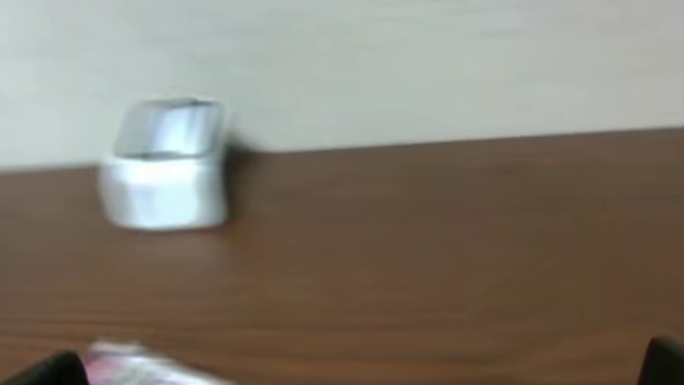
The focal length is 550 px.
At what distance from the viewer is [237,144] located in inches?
25.64

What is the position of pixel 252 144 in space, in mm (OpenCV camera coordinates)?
(-105, -56, 650)

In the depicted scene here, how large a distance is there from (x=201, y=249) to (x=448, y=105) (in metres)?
0.308

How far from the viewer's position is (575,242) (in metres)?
0.421

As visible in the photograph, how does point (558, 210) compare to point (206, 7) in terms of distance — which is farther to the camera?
point (206, 7)

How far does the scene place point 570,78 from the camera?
580 mm

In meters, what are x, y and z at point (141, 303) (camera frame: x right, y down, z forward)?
(-0.153, 0.084, 0.418)

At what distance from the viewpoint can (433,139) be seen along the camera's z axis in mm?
626

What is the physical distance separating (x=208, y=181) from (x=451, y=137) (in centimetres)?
28.1

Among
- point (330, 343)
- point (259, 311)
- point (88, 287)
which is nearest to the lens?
point (330, 343)

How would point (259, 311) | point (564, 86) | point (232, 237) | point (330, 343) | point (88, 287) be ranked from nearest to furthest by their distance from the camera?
1. point (330, 343)
2. point (259, 311)
3. point (88, 287)
4. point (232, 237)
5. point (564, 86)

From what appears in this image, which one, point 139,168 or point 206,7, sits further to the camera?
point 206,7

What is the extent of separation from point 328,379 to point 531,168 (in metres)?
0.316

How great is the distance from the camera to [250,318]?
1.270 ft

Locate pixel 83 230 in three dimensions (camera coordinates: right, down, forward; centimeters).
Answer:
(-24.8, 3.7, 53.0)

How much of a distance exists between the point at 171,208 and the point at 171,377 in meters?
0.256

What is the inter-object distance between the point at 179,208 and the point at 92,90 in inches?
9.23

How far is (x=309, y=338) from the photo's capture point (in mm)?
362

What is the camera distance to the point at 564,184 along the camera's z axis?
0.499 metres

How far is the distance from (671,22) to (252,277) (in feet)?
1.585

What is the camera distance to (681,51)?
0.557 metres

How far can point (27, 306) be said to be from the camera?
43.1 cm
